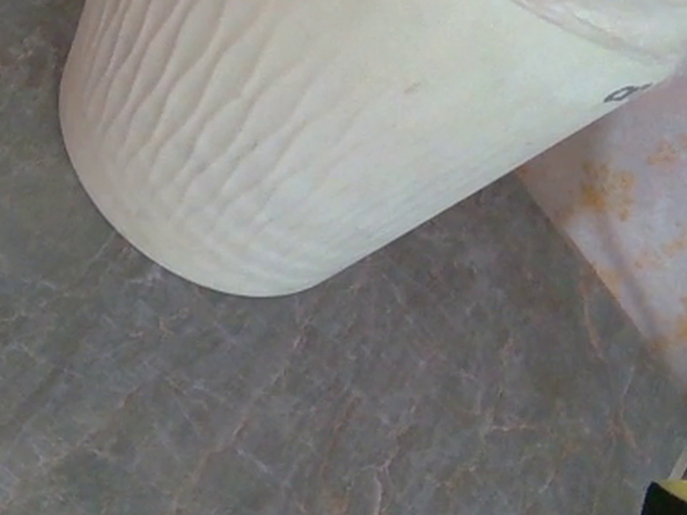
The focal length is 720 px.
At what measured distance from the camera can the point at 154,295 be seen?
0.388 m

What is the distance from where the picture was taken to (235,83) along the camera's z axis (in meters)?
0.279

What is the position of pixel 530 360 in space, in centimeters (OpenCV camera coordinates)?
(13.7, 7.6, 54.8)

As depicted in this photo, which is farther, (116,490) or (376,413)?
(376,413)

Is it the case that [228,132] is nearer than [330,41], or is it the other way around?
[330,41]

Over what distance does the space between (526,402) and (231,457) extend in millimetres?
241

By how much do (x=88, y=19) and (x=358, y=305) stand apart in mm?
238

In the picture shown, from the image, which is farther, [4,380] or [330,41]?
[4,380]

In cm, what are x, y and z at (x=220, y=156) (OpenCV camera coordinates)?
(-5.4, -4.4, 31.2)

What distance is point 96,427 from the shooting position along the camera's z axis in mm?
340

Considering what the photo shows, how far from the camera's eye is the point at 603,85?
0.257 metres

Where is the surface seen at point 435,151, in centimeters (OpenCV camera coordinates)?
(3.6, -4.2, 28.8)

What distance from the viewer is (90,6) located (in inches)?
13.48

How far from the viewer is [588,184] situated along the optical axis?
658mm

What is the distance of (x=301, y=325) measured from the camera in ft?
1.440

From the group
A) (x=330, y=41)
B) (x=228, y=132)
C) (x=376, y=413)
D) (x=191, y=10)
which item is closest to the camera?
(x=330, y=41)

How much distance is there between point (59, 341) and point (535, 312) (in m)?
0.370

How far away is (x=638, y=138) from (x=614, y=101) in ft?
1.210

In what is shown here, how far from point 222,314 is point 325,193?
0.125m

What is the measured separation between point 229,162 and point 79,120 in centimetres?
11.3

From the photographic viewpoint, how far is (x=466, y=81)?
0.826 ft

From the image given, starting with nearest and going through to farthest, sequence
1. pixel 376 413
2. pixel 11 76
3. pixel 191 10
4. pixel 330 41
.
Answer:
1. pixel 330 41
2. pixel 191 10
3. pixel 11 76
4. pixel 376 413

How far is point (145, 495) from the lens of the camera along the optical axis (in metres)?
0.340
